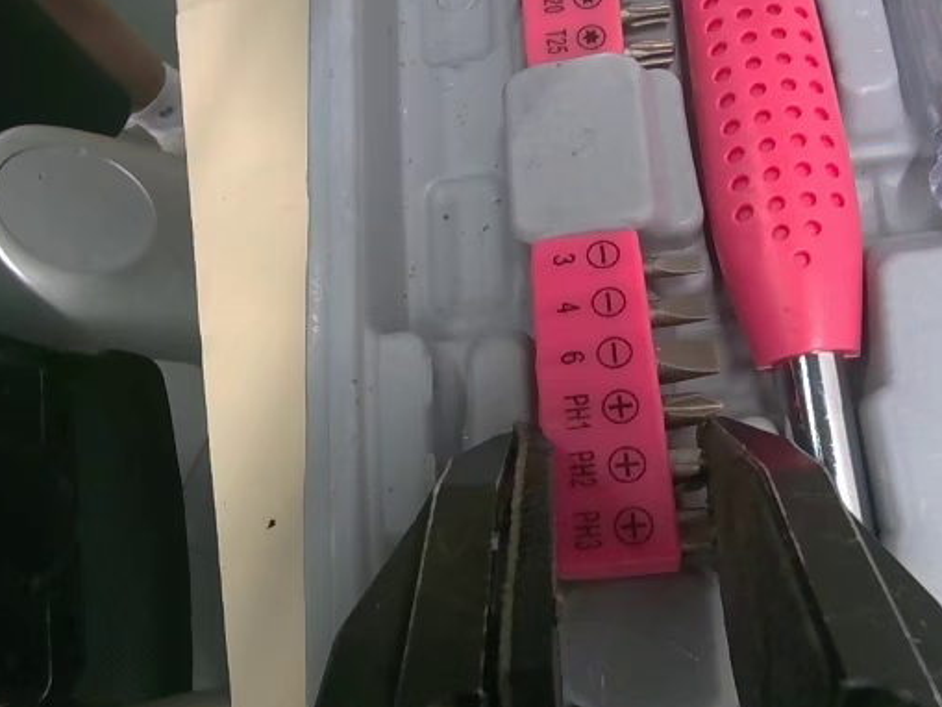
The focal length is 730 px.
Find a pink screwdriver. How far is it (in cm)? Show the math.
Pixel: (780, 184)
Endpoints: (712, 228), (858, 207)
Apparent span = sqrt((858 - 712)^2 + (228 - 207)^2) = 148 px
Real span: about 2.1 cm
Distance = focal length * real span / apparent span = 730 * 2.1 / 148 = 10.4 cm
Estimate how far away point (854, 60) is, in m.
0.12
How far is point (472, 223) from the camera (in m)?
0.12
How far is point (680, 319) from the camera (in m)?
0.11
